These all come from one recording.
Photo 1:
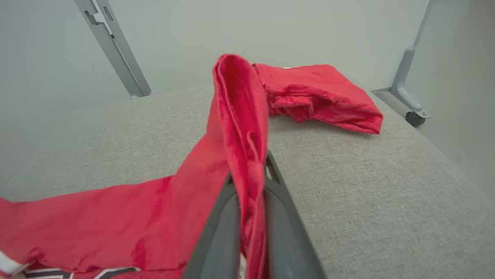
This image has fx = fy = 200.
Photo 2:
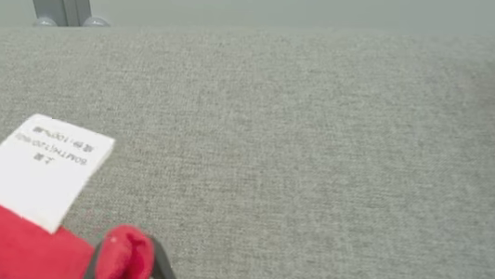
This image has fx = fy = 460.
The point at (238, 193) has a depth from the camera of 184 millimetres.
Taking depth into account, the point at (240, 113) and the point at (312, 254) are 85 millimetres apart.
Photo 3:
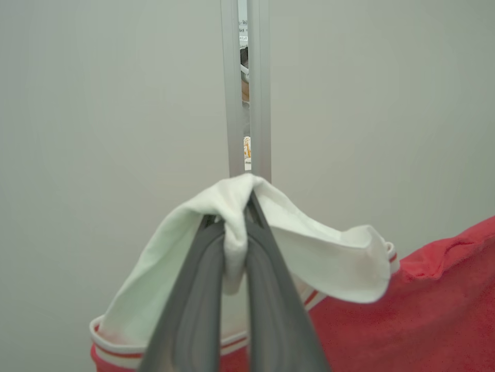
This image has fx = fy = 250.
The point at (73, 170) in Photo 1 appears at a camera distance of 251 millimetres.
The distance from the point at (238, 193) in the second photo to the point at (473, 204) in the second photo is 86 millimetres.
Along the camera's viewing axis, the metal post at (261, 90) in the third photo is 449 millimetres out.
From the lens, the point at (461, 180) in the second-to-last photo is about 208 millimetres away.
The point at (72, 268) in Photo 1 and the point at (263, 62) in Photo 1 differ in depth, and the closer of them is the point at (72, 268) in Photo 1.
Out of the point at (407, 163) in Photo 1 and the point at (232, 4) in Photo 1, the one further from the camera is the point at (232, 4) in Photo 1.
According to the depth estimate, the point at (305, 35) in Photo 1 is 636 millimetres from the camera.
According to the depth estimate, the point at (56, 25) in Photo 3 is 327 millimetres from the camera.
